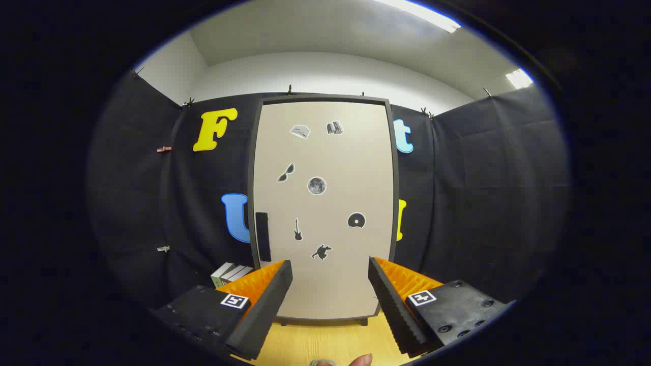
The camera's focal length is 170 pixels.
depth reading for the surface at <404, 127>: 36.3 in
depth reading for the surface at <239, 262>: 30.7 in
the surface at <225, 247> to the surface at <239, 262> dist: 5.2 in
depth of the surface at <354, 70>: 38.0 in
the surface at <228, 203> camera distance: 31.7 in
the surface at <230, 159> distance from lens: 32.1 in
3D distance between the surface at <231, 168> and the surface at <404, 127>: 42.5 in
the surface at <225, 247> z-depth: 30.6 in
